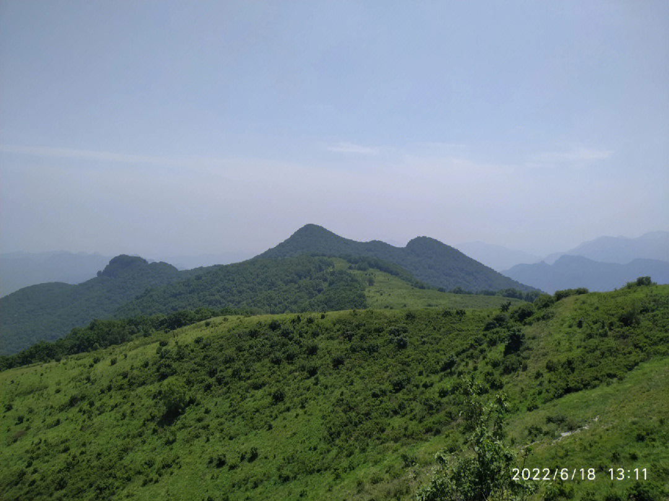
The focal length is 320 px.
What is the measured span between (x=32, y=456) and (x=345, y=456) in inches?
1970

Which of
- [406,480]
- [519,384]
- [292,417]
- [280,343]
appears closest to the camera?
[406,480]

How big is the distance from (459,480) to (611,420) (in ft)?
68.7

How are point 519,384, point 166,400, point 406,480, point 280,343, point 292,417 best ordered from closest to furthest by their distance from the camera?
1. point 406,480
2. point 519,384
3. point 292,417
4. point 166,400
5. point 280,343

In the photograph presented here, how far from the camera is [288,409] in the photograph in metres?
48.6

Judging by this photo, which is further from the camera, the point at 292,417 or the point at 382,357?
the point at 382,357

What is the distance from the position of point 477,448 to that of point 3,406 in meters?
91.4

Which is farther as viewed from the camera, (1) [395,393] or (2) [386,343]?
(2) [386,343]

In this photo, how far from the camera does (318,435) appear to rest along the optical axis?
41.9 meters

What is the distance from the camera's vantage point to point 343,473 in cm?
3362

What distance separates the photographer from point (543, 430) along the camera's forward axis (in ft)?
91.4

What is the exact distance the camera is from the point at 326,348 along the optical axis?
6319 centimetres

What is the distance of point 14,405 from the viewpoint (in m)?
64.4

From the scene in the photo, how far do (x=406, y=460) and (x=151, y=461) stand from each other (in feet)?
118

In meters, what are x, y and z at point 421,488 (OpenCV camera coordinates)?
(3.87, 10.58, 14.20)

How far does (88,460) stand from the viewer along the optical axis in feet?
153

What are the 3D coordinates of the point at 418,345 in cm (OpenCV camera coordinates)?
(1560, 1761, 5934)

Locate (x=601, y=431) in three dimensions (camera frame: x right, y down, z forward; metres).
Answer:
(20.40, 13.81, 24.38)

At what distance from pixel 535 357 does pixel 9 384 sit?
345ft

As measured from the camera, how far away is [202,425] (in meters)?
49.5

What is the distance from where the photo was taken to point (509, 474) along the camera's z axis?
42.4 feet

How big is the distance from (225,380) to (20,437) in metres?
35.7

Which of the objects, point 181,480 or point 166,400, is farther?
point 166,400
